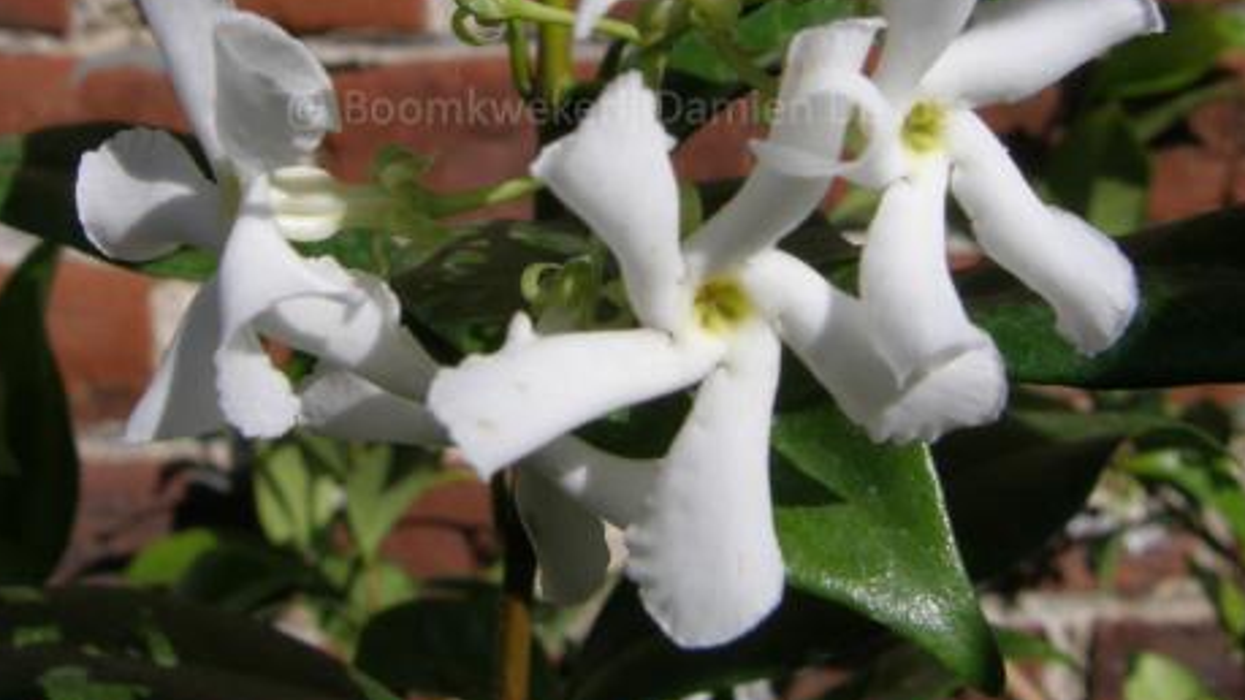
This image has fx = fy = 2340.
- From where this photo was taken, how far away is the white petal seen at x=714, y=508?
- ~0.124 m.
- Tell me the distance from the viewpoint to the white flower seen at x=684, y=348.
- ~0.128 m.
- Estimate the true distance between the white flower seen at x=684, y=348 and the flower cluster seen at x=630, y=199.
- ~0.010 m.
